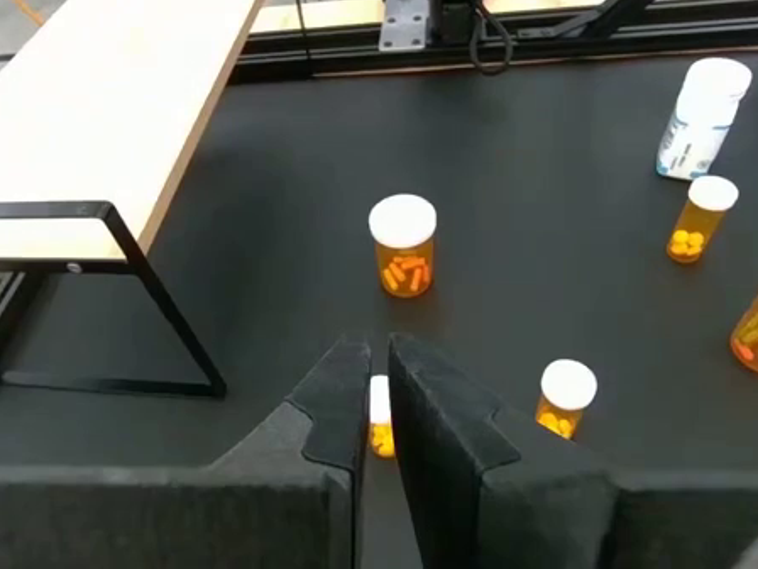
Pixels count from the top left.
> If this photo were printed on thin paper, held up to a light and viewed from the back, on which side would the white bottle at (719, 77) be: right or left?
left
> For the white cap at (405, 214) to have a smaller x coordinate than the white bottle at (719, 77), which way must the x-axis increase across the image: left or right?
right
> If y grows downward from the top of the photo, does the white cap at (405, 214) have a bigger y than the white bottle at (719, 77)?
yes
